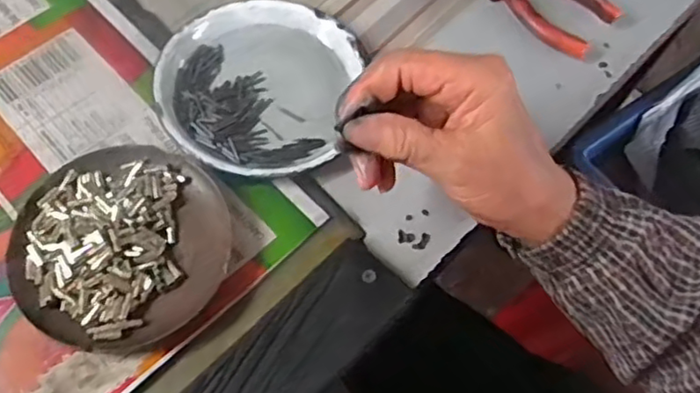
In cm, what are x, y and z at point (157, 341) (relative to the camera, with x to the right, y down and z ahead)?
(-9.9, 7.5, 32.8)

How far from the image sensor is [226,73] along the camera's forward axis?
41.3cm

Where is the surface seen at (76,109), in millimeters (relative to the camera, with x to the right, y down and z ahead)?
(-171, -54, 396)

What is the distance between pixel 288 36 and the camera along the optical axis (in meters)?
0.427

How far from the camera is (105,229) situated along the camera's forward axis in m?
0.335

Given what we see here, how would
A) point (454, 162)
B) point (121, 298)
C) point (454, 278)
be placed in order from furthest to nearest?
1. point (454, 278)
2. point (121, 298)
3. point (454, 162)

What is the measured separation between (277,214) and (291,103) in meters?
0.078

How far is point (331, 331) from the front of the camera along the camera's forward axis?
0.343 metres

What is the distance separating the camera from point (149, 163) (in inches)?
14.40

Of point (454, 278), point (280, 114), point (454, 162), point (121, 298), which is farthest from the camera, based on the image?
point (454, 278)

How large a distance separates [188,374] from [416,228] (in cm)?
15.1

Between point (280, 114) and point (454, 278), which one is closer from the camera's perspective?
point (280, 114)

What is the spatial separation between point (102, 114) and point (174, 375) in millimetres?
171

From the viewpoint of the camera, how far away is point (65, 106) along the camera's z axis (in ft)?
1.300

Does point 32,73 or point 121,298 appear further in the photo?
point 32,73

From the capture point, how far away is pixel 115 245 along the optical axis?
0.333 m

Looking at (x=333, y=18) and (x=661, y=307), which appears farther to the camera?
(x=333, y=18)

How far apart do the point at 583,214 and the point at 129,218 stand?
23.7cm

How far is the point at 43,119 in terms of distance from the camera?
39.1cm

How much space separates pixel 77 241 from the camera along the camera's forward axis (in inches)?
13.04

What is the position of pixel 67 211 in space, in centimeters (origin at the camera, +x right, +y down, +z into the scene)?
(-15.3, 0.8, 34.3)

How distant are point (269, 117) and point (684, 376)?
11.12 inches

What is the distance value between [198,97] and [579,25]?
0.275 m
